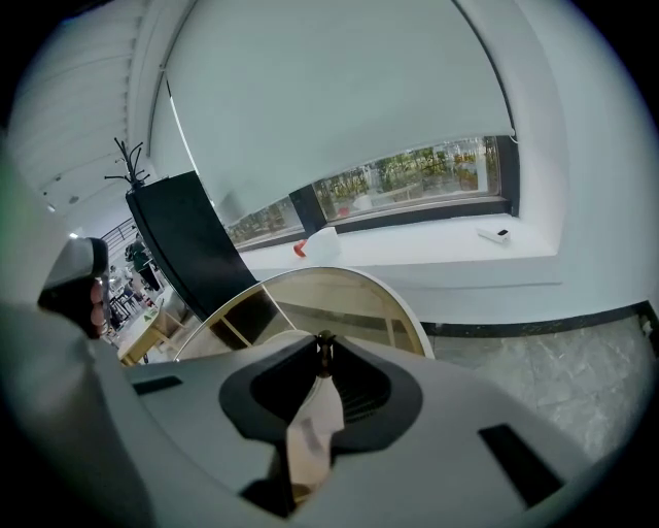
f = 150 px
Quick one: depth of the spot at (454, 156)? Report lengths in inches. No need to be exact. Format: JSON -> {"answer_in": 21}
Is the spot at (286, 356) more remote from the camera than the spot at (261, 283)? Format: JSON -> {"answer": false}
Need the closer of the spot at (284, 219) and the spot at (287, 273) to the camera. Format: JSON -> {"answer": "spot at (287, 273)"}
